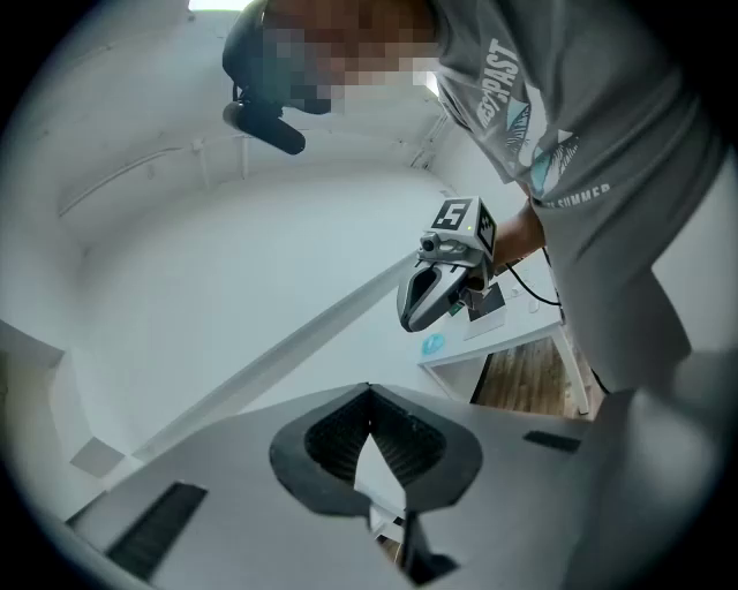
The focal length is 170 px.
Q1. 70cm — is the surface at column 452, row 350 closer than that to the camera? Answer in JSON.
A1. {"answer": false}

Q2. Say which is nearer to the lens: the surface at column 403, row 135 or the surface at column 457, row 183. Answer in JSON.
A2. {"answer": "surface at column 403, row 135"}

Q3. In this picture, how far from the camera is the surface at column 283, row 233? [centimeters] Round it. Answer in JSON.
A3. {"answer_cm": 113}

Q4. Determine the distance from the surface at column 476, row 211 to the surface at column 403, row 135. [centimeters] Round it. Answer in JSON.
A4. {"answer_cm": 328}

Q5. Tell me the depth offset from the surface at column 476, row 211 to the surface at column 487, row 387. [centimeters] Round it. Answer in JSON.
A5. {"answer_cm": 112}

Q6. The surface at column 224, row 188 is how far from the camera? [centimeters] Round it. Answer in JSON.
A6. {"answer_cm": 111}

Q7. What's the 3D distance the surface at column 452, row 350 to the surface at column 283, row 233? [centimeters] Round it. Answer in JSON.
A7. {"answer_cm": 141}

